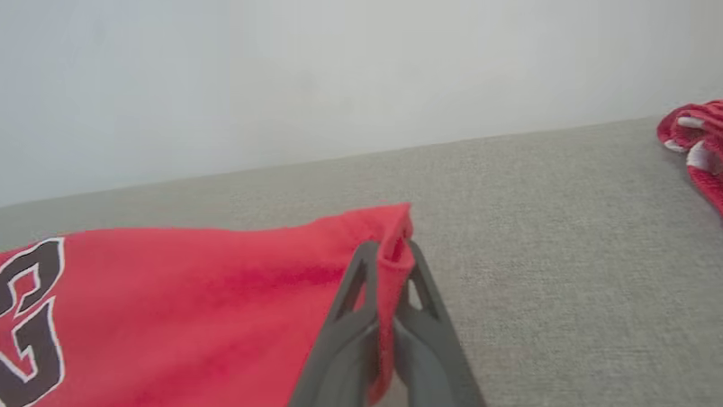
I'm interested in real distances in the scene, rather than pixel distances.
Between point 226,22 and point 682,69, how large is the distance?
48.9 cm

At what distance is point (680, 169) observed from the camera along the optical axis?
25.6cm

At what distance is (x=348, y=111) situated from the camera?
52.7 centimetres

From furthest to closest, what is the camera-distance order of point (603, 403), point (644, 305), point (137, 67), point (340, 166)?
point (137, 67), point (340, 166), point (644, 305), point (603, 403)

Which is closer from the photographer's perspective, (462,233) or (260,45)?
(462,233)

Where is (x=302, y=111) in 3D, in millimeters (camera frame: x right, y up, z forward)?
(-70, 111, 538)

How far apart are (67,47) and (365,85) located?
0.360 m

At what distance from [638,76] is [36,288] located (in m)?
0.529

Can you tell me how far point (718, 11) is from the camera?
15.59 inches

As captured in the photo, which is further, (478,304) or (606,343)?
(478,304)

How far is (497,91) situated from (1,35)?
59.5 centimetres

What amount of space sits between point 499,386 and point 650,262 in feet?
0.330

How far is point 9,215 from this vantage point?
0.472 meters

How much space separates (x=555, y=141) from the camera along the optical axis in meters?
0.330

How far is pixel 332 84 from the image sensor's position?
511 mm

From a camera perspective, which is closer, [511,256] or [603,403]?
[603,403]

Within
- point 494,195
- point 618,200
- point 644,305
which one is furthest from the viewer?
point 494,195

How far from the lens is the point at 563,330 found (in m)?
0.183

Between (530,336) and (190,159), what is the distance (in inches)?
20.86

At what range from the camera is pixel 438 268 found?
23.0 centimetres

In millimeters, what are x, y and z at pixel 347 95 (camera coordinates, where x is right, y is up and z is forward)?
(-16, 125, 517)

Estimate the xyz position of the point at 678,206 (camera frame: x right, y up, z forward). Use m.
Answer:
(0.175, -0.002, 0.229)

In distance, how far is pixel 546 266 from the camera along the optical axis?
0.704 ft
